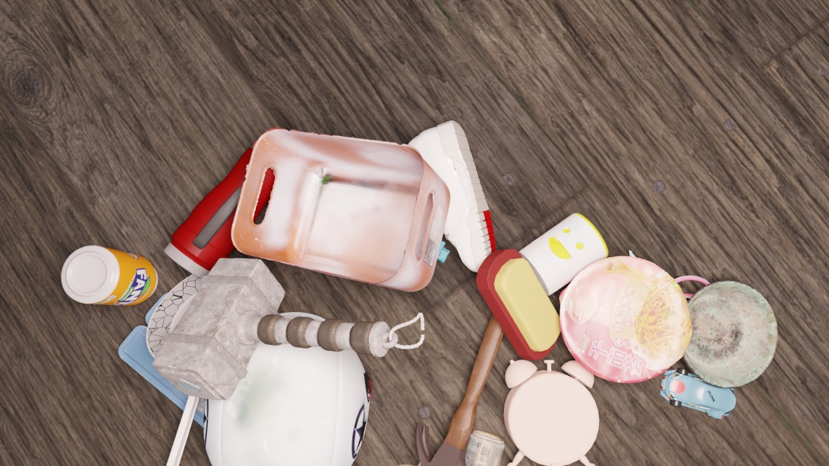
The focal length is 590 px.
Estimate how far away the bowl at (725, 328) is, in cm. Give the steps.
Edges: (730, 280), (730, 388)
Actual span parallel to the image plane: about 16.0 cm
Span in pixels = 388 - 280 = 108 px
Distance = focal length * actual span / span in pixels = 590 * 16.0 / 108 = 87.4 cm
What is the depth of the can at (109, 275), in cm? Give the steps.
Edges: (61, 272), (157, 280)
Actual span parallel to the image plane: about 14.0 cm
Span in pixels = sqrt((157 - 61)^2 + (280 - 272)^2) = 96 px
Distance = focal length * actual span / span in pixels = 590 * 14.0 / 96 = 86.0 cm
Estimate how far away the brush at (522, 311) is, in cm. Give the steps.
Edges: (490, 254), (548, 353)
Actual span parallel to the image plane: about 16.6 cm
Span in pixels = sqrt((548 - 490)^2 + (353 - 254)^2) = 115 px
Distance = focal length * actual span / span in pixels = 590 * 16.6 / 115 = 85.2 cm
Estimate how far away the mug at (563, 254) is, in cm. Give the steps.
Edges: (535, 273), (598, 230)
Actual span parallel to the image plane: about 11.4 cm
Span in pixels = sqrt((598 - 535)^2 + (273 - 230)^2) = 76 px
Distance = focal length * actual span / span in pixels = 590 * 11.4 / 76 = 88.5 cm
